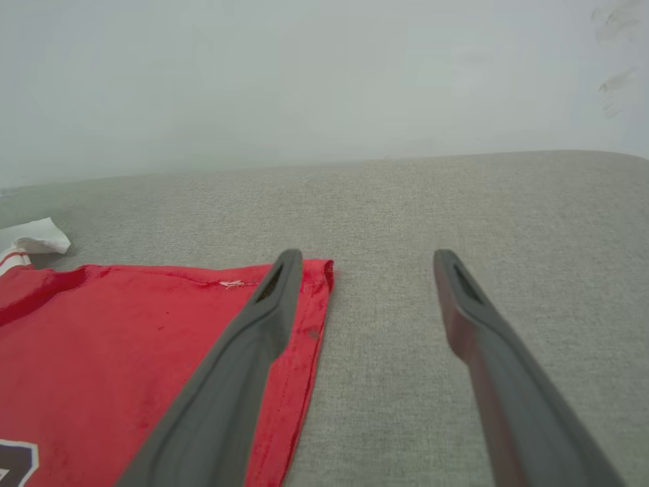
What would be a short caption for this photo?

Gripper over a cloth-covered surface

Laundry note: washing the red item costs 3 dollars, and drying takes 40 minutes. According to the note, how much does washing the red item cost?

Washing the red item costs 3 dollars.

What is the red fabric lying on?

The red fabric is lying on a grey, cloth-like surface.

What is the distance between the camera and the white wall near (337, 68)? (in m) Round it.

0.50 metres

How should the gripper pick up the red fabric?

Pinch a raised fold or edge gently and lift slowly so it doesn't snag.

